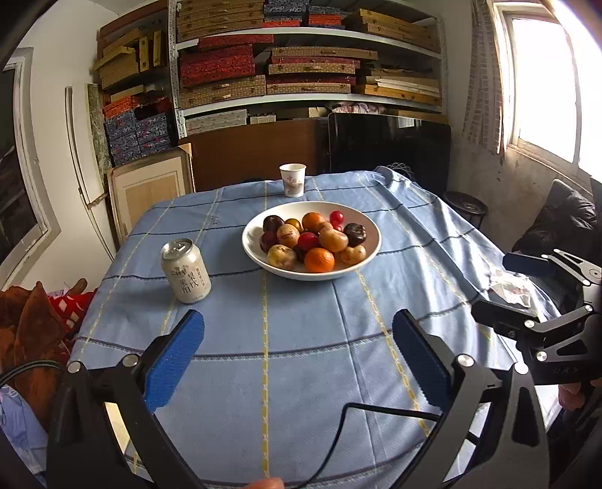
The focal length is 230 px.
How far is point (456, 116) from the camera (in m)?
1.23
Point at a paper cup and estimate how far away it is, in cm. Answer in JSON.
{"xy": [293, 172], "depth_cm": 60.5}
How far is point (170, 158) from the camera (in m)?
1.20
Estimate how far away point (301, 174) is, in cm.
61.7
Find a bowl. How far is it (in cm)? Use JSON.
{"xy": [295, 209], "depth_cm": 52.9}
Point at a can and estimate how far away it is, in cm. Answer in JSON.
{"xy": [183, 265], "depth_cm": 29.9}
